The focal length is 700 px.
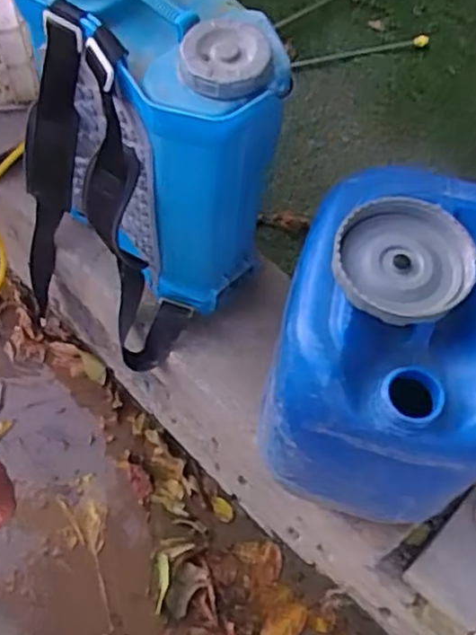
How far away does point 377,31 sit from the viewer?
5.145ft

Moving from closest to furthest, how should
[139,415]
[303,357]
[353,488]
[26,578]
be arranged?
1. [303,357]
2. [353,488]
3. [26,578]
4. [139,415]

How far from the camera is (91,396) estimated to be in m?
1.544

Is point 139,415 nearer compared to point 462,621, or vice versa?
point 462,621

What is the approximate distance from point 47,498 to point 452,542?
2.610 feet

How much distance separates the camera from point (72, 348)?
1581mm

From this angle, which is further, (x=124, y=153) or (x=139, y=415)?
(x=139, y=415)

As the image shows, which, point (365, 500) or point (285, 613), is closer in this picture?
point (365, 500)

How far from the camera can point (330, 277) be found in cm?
72.0

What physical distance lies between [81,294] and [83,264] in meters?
0.086

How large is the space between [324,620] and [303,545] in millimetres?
187

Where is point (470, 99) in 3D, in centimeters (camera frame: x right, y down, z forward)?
(47.6, -45.0, 149.9)

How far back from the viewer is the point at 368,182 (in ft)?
2.579

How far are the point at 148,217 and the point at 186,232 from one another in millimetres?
57

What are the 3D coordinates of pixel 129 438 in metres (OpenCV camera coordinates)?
(-0.233, 0.260, 1.491)

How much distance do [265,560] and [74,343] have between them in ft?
2.063

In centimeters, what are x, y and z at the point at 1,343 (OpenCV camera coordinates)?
(-55.1, 6.1, 160.1)

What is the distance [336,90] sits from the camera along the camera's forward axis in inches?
58.14

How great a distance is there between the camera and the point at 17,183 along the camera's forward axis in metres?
1.206

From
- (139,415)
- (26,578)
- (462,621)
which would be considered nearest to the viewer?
(462,621)

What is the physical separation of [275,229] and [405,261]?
56.1cm

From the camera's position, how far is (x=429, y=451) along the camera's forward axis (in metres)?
0.703

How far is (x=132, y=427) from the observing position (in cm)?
150.1
